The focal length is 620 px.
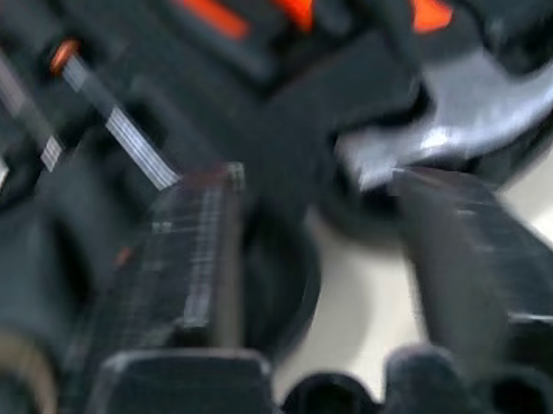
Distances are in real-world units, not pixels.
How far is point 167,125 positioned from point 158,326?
133 mm

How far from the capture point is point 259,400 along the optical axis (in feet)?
0.20

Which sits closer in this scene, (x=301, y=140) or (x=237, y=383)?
(x=237, y=383)

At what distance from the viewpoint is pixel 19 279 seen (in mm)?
175

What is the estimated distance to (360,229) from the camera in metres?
0.18

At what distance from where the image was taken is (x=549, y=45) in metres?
0.21

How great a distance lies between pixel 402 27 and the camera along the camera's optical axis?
0.669 ft

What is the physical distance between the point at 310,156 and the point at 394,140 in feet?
0.09

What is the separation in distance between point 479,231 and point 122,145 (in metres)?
0.14

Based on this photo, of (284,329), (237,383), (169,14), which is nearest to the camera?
(237,383)

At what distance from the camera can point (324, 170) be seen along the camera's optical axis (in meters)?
0.19

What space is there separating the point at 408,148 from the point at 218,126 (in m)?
0.06

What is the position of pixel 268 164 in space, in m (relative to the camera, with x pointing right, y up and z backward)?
(-0.002, 0.013, -0.185)

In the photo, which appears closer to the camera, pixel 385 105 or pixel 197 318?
pixel 197 318

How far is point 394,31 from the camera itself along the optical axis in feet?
0.67

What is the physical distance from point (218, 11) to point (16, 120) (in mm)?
79

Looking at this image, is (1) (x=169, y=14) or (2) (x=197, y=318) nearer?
(2) (x=197, y=318)

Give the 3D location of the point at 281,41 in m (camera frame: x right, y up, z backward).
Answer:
(0.002, 0.058, -0.215)

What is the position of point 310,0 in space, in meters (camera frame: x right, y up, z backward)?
(0.012, 0.073, -0.214)

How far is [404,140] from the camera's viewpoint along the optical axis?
0.19m

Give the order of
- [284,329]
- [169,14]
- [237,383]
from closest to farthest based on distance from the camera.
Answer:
[237,383] < [284,329] < [169,14]

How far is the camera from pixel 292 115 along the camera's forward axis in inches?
7.69

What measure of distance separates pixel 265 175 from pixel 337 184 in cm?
2.2
